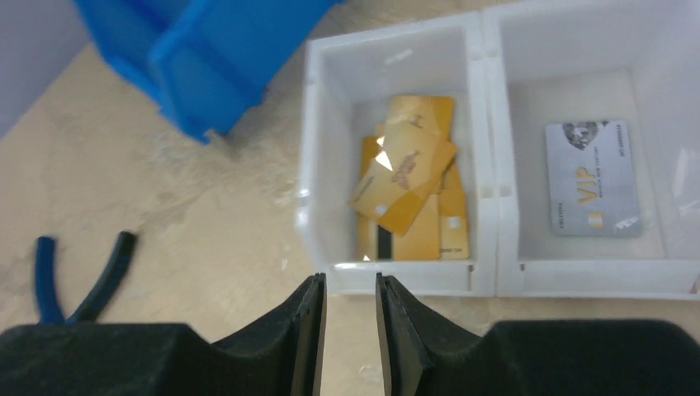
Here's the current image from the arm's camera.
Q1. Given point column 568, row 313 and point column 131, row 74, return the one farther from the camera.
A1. point column 131, row 74

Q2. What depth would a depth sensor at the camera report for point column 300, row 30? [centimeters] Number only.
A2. 35.4

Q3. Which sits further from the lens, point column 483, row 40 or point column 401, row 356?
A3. point column 483, row 40

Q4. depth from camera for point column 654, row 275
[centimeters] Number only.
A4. 19.9

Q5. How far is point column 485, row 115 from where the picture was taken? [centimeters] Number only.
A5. 21.3

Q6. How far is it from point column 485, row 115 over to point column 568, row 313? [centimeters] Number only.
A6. 14.9

